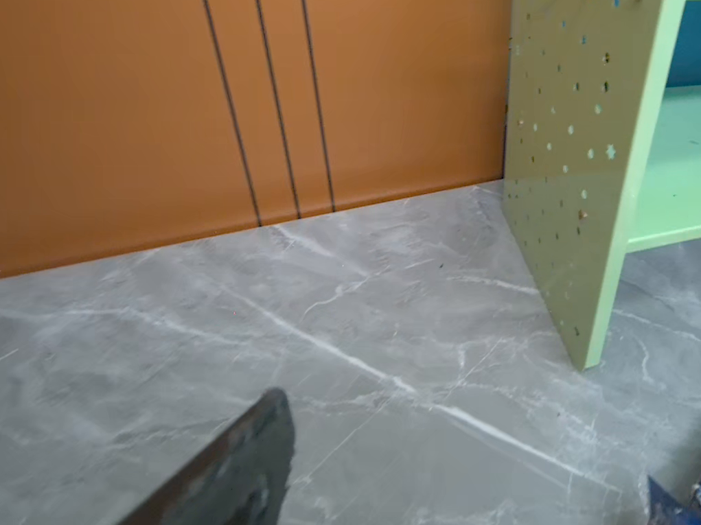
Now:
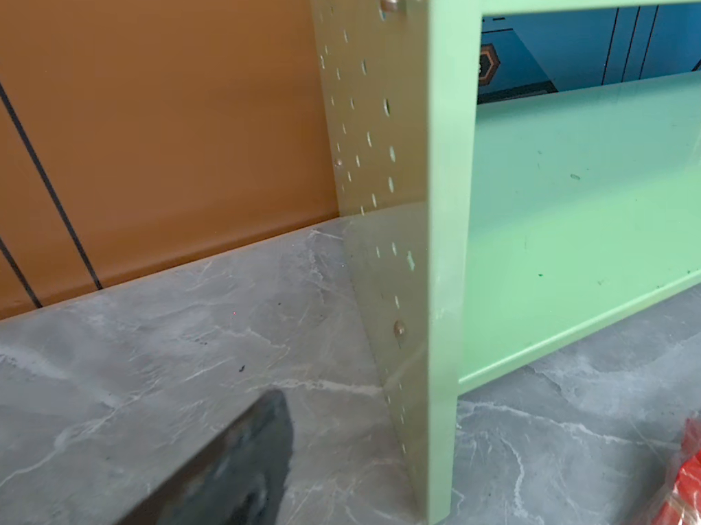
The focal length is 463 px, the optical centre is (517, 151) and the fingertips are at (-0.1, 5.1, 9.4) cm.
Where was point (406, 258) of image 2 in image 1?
[605, 152]
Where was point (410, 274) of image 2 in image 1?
[607, 164]
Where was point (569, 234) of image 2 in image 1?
[693, 176]
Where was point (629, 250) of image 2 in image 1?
out of view
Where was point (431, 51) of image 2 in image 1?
[659, 19]
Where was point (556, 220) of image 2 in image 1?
[682, 167]
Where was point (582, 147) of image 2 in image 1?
[699, 124]
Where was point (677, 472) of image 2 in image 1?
out of view
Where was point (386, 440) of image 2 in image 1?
[545, 321]
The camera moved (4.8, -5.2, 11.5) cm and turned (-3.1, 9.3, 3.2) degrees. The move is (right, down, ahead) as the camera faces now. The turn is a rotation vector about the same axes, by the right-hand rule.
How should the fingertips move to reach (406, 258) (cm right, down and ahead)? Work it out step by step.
Match in image 1: (605, 152)
Lens distortion: small
Corrected for the turn = (605, 152) rotated by (3.1, -9.3, -3.2) degrees = (528, 124)
Shift in y = 124 - 258 = -134 px
Pixels from centre = 124 - 151 = -27 px
Depth = (focal length * move down - pixels from centre * move ahead) / shift = (463 * (-5.2) - (-27) * 11.5) / (-134) = (-2407.6 - (-310.5)) / (-134) = -2097.1 / (-134) = 15.6 cm
Right of the camera ~ -3.8 cm
Down from the camera ~ 3.4 cm
From the fingertips = (right, down, depth) - fingertips = (-3.8, 3.4, 15.6) - (-0.1, 5.1, 9.4) = (-3.7, -1.7, 6.2) cm
Is that point where the fingertips would close? no
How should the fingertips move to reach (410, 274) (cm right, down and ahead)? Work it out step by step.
Match in image 1: (607, 164)
Lens distortion: small
Corrected for the turn = (607, 164) rotated by (3.1, -9.3, -3.2) degrees = (531, 136)
Shift in y = 136 - 274 = -138 px
Pixels from centre = 136 - 151 = -15 px
Depth = (focal length * move down - pixels from centre * move ahead) / shift = (463 * (-5.2) - (-15) * 11.5) / (-138) = (-2407.6 - (-172.5)) / (-138) = -2235.1 / (-138) = 16.2 cm
Right of the camera ~ -3.8 cm
Down from the camera ~ 4.0 cm
From the fingertips = (right, down, depth) - fingertips = (-3.8, 4.0, 16.2) - (-0.1, 5.1, 9.4) = (-3.7, -1.1, 6.8) cm
Is that point where the fingertips would close? no
